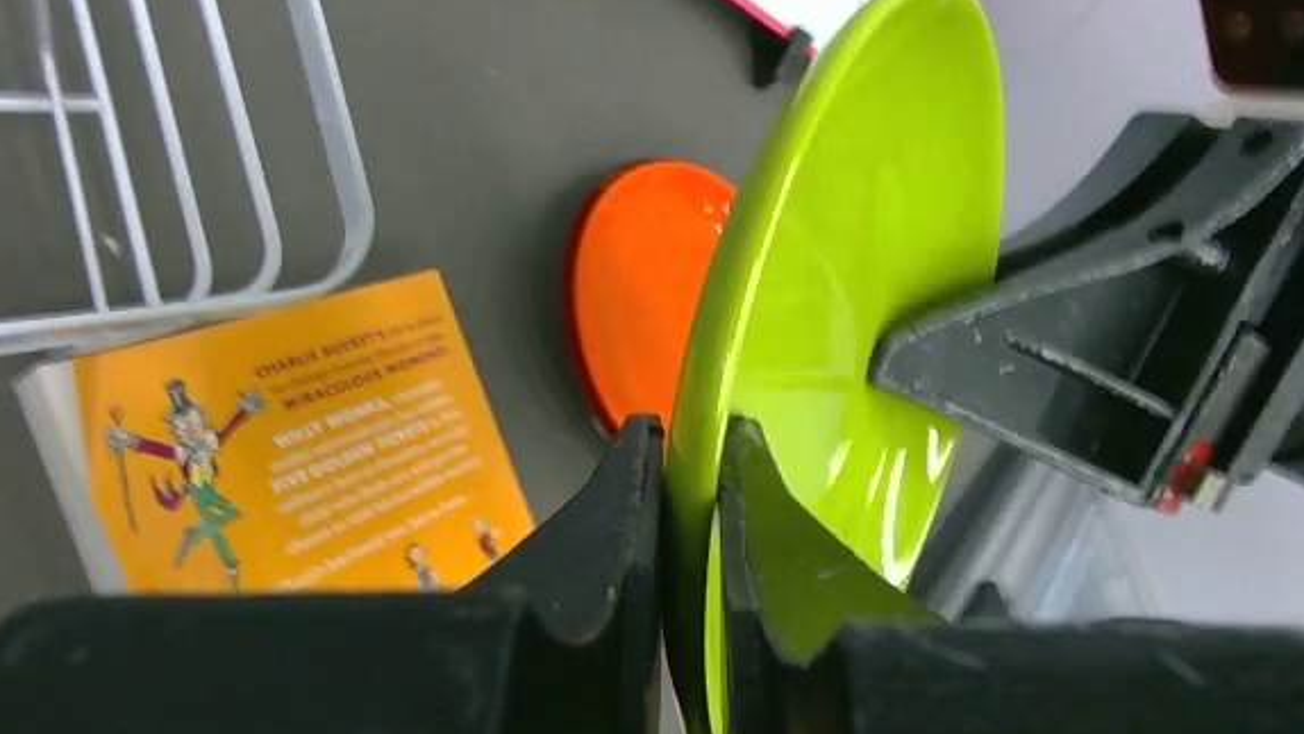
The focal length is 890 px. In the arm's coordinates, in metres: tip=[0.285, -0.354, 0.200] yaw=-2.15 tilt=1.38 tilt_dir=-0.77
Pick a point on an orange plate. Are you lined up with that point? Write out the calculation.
Orange plate: at (644, 242)
Going straight down, the gripper lands at: (298, 553)
Gap right in the picture ≈ 0.126 m
Gap up in the picture ≈ 0.151 m
Picture right, in the arm's axes = (cos(yaw), sin(yaw)) = (cos(-2.15), sin(-2.15)) = (-0.547, -0.837)
Picture up, in the arm's axes = (-sin(yaw), cos(yaw)) = (0.837, -0.547)
Move = gap right · picture right + gap up · picture up = 0.126 · (-0.547, -0.837) + 0.151 · (0.837, -0.547) = (0.057, -0.188) m
Target = tip + move = (0.285, -0.354) + (0.057, -0.188) = (0.342, -0.542) m
Distance to move = √(0.057² + (-0.188)²) = 0.196 m
Lined up (within 0.02 m)? 0.196 ≥ 0.02, so no
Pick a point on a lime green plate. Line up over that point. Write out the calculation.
Lime green plate: at (866, 212)
Going straight down, the gripper lands at: (298, 553)
Gap right in the picture ≈ 0.042 m
Gap up in the picture ≈ 0.057 m
Picture right, in the arm's axes = (cos(yaw), sin(yaw)) = (cos(-2.15), sin(-2.15)) = (-0.547, -0.837)
Picture up, in the arm's axes = (-sin(yaw), cos(yaw)) = (0.837, -0.547)
Move = gap right · picture right + gap up · picture up = 0.042 · (-0.547, -0.837) + 0.057 · (0.837, -0.547) = (0.025, -0.066) m
Target = tip + move = (0.285, -0.354) + (0.025, -0.066) = (0.310, -0.420) m
Distance to move = √(0.025² + (-0.066)²) = 0.071 m
Already lined up (within 0.02 m)? 0.071 ≥ 0.02, so no
